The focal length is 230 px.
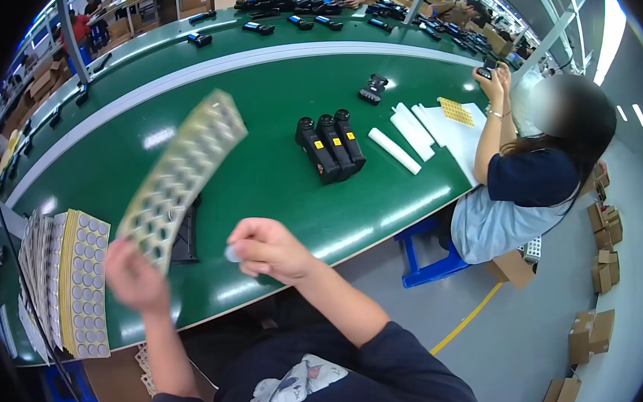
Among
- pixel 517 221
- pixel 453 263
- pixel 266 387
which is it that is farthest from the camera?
pixel 453 263

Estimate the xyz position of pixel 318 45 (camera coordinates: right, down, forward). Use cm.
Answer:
(-2.2, -68.7, 84.9)

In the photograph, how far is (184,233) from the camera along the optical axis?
39.0 cm

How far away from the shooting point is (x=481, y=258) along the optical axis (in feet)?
2.337

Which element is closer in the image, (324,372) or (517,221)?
(324,372)

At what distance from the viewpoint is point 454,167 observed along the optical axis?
2.174ft

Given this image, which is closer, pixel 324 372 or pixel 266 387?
pixel 324 372

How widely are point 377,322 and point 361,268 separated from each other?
79.3cm

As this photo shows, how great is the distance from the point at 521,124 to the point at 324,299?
4.157ft

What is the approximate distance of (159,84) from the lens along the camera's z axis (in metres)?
0.565

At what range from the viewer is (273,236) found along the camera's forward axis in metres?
0.314

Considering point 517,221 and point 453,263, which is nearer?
point 517,221

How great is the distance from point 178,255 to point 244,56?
691 mm

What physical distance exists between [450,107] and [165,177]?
918mm

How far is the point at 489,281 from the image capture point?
1.316m

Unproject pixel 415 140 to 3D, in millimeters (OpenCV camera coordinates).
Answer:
(272, -182, 622)

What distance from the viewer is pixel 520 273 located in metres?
0.988

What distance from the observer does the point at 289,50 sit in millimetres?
758

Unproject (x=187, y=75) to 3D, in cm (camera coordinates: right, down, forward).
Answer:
(-44.7, -42.2, 58.8)

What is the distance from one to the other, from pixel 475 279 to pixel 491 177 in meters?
1.114

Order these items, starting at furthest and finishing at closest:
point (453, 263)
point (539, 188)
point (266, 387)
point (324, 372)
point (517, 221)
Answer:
point (453, 263) > point (517, 221) > point (539, 188) > point (266, 387) > point (324, 372)

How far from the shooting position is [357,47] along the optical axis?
929 millimetres

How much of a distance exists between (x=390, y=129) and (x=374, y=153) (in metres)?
0.109
